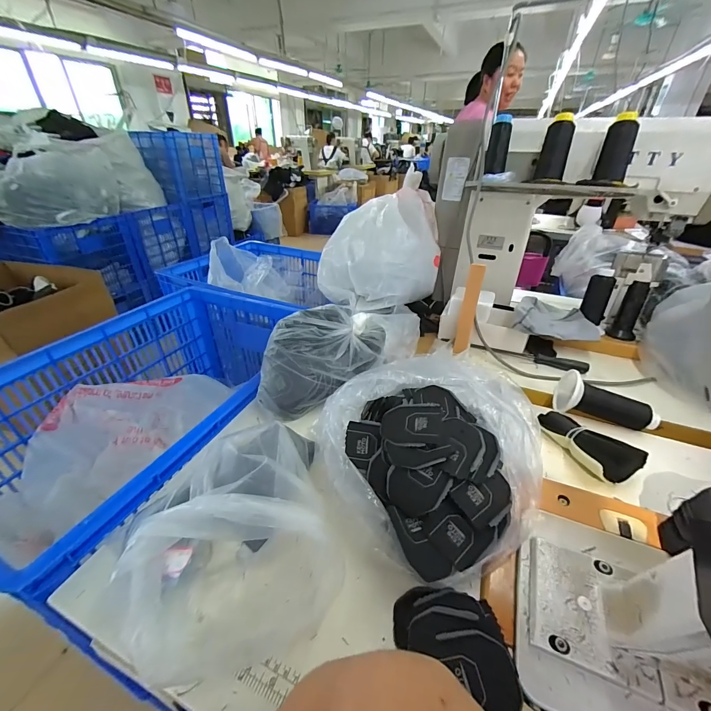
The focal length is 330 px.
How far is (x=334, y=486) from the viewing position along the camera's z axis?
383 mm

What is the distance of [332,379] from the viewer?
545 mm

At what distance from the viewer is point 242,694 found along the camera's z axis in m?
0.285

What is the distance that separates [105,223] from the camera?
178.2 cm

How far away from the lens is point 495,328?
2.279 ft

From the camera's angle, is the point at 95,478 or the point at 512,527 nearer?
the point at 512,527

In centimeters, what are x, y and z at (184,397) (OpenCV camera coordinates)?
(-42.7, 10.5, 81.9)

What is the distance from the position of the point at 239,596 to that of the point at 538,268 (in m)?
1.575

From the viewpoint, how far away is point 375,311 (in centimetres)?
77.7

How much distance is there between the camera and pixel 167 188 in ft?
7.485

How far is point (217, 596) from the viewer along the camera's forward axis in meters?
0.343

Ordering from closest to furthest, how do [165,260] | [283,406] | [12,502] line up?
[283,406]
[12,502]
[165,260]

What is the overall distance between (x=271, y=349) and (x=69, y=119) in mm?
2344

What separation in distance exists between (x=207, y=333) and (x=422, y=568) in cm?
91.0

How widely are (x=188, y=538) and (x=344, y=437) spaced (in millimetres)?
203

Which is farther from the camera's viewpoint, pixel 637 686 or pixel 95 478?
pixel 95 478

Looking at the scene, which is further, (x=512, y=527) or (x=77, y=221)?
(x=77, y=221)

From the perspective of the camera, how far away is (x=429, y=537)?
13.94 inches

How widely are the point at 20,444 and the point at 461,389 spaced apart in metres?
0.871

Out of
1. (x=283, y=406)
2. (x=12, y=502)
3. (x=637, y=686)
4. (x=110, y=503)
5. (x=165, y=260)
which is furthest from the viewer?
(x=165, y=260)

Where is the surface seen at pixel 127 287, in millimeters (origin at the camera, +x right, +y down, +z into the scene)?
(-1317, -394, 1895)

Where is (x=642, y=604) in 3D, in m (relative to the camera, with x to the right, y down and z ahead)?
(0.247, 0.215, 0.283)

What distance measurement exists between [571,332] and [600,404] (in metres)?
0.223
